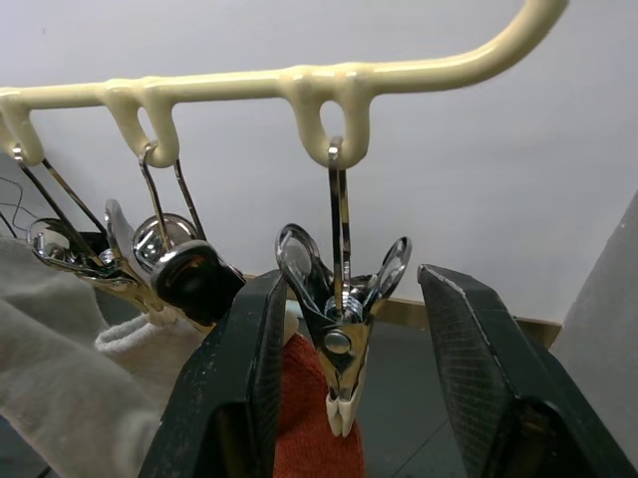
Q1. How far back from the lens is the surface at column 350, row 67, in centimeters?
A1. 8.8 centimeters

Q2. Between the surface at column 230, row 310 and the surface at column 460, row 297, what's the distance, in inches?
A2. 1.8 inches

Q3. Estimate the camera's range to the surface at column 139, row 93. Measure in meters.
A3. 0.107 meters

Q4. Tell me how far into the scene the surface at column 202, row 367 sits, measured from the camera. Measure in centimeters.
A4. 6.7 centimeters

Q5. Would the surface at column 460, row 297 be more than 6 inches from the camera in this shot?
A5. no

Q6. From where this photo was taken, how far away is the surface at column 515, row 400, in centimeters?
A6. 6.0 centimeters

